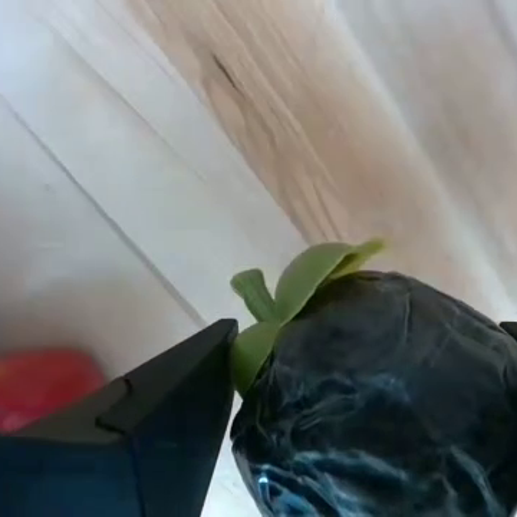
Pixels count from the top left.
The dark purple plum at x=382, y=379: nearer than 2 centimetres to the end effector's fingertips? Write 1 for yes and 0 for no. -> 0
